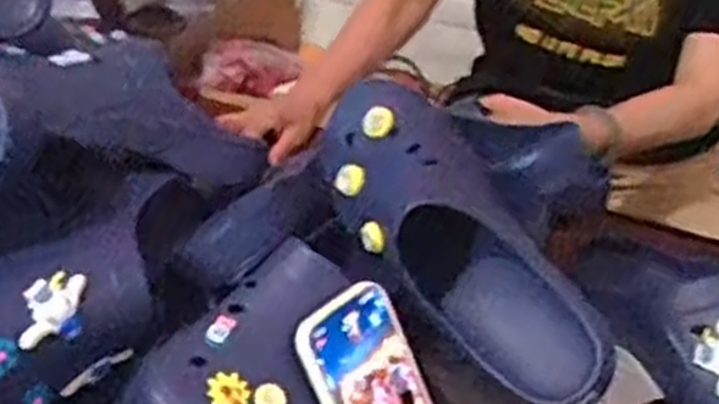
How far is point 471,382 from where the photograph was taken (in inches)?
27.70

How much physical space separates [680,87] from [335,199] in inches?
20.88

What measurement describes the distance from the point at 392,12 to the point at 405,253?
31.52 inches

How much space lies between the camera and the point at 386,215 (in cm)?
73.2

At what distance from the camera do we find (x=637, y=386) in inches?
31.66

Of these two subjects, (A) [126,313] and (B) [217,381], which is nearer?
(B) [217,381]

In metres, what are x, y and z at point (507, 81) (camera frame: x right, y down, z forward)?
(0.202, -0.165, 1.369)

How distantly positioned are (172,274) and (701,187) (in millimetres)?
794

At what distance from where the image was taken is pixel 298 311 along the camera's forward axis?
662mm

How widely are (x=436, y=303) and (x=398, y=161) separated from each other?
111mm

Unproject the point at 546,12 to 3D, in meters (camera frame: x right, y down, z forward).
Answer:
(0.223, -0.226, 1.202)

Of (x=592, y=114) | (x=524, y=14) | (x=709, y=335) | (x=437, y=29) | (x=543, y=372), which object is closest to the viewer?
(x=543, y=372)

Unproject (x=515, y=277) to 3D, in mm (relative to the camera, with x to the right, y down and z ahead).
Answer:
(110, 54, 698)

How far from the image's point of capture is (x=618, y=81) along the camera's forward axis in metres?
1.246

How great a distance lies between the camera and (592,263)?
83.6 centimetres

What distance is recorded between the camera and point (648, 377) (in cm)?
80.5

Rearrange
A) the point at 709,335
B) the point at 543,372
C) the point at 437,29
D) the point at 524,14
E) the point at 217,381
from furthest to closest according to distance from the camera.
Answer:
1. the point at 437,29
2. the point at 524,14
3. the point at 709,335
4. the point at 543,372
5. the point at 217,381

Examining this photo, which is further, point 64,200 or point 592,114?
point 592,114

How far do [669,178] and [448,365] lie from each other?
0.662m

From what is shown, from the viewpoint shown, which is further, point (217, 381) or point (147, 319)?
point (147, 319)

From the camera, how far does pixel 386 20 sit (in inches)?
57.89

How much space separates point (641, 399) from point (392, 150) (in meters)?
0.290

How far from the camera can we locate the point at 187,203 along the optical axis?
2.523ft
